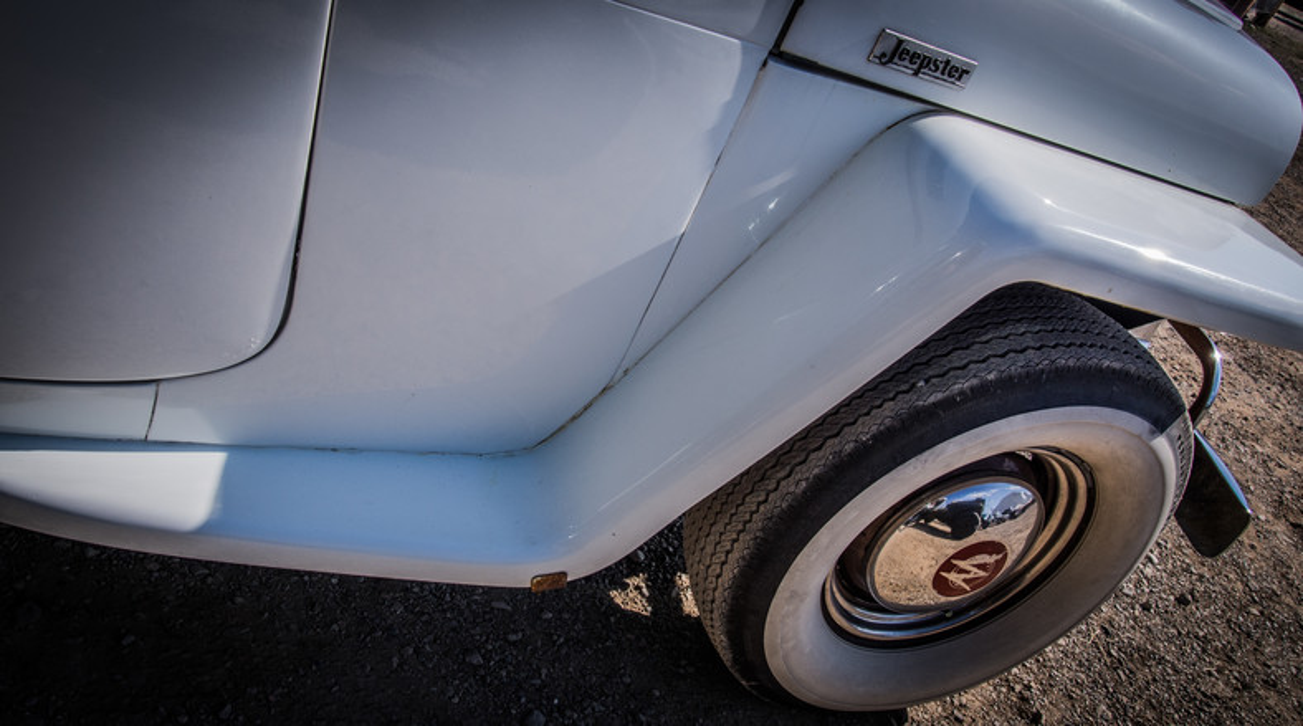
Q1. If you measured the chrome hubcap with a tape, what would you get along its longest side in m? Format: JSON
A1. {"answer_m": 0.40}

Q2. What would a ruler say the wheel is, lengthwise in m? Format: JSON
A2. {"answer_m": 0.66}

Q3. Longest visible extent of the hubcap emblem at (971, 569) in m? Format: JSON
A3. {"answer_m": 0.12}

